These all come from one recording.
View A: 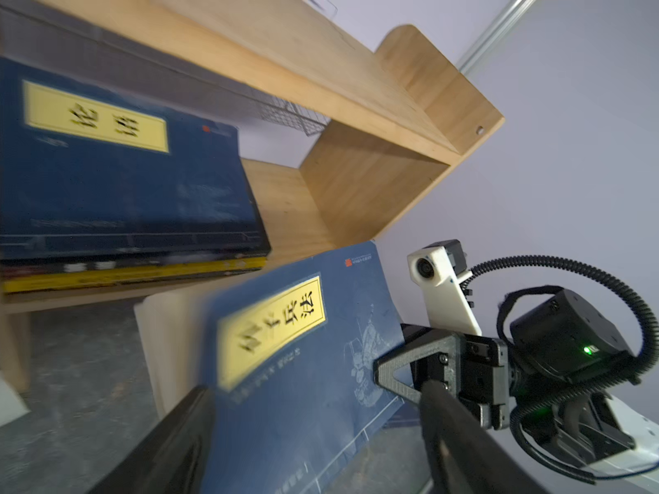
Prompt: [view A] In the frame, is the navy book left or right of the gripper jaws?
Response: left

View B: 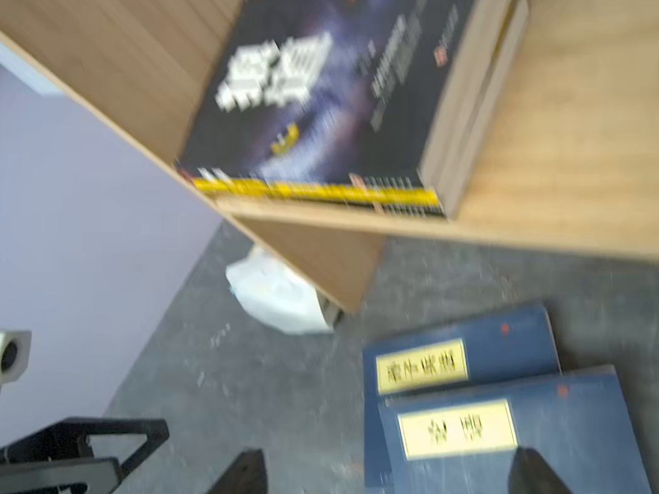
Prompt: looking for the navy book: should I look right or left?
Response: right

